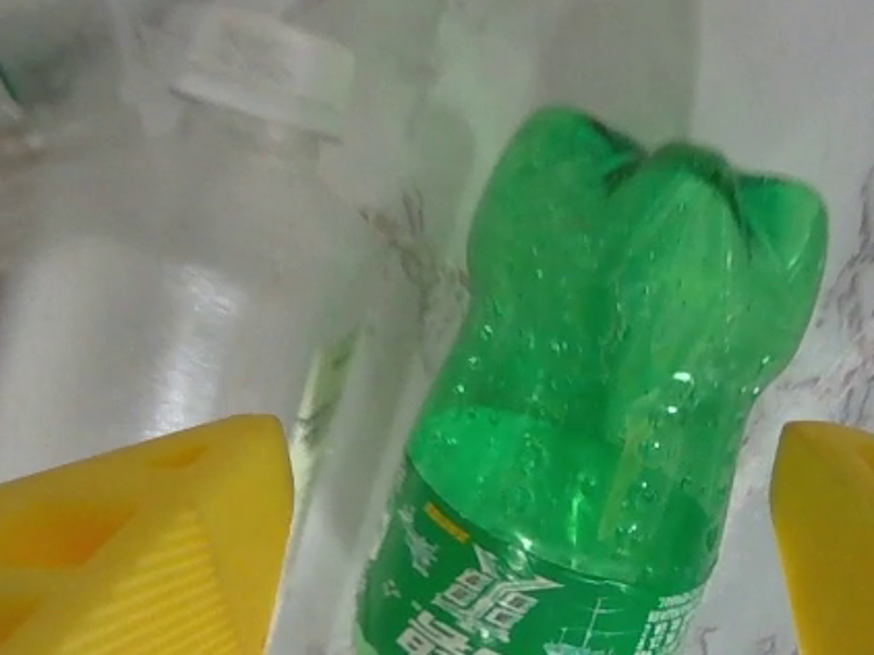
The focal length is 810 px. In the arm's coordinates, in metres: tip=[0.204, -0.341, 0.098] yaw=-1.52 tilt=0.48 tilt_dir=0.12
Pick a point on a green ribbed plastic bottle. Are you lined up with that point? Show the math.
Green ribbed plastic bottle: pixel (614, 378)
Where the gripper would land: (541, 381)
Gap right in the picture ≈ 0.011 m
Gap up in the picture ≈ 0.001 m
Picture right, in the arm's axes = (cos(yaw), sin(yaw)) = (cos(-1.52), sin(-1.52)) = (0.051, -0.999)
Picture up, in the arm's axes = (-sin(yaw), cos(yaw)) = (0.999, 0.051)
Move = gap right × picture right + gap up × picture up = 0.011 × (0.051, -0.999) + 0.001 × (0.999, 0.051) = (0.002, -0.011) m
Target = tip + move = (0.204, -0.341) + (0.002, -0.011) = (0.206, -0.352) m
Distance to move = √(0.002² + (-0.011)²) = 0.011 m
Lined up (within 0.02 m)? 0.011 < 0.02, so yes
